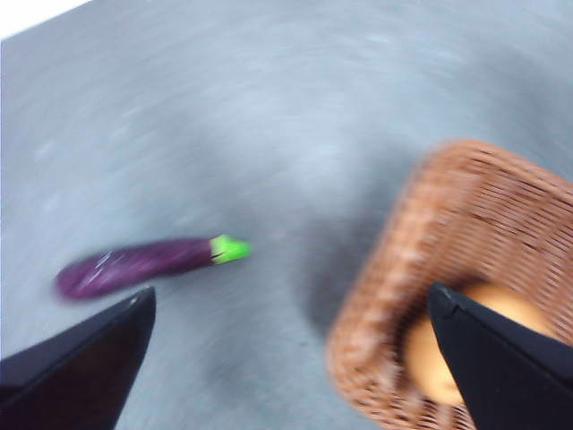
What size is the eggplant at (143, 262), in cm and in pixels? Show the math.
Actual span ≈ 16.0 cm
Edges: (56, 286), (234, 238)
Apparent span = sqrt((234 - 56)^2 + (286 - 238)^2) = 184 px
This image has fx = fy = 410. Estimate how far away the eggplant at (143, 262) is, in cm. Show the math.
Distance = focal length * actual span / apparent span = 410 * 16.0 / 184 = 35.7 cm
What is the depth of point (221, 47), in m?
0.52
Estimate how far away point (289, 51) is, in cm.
51.1
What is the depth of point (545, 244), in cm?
35.2
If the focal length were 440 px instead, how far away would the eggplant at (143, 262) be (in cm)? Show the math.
Distance = focal length * actual span / apparent span = 440 * 16.0 / 184 = 38.3 cm
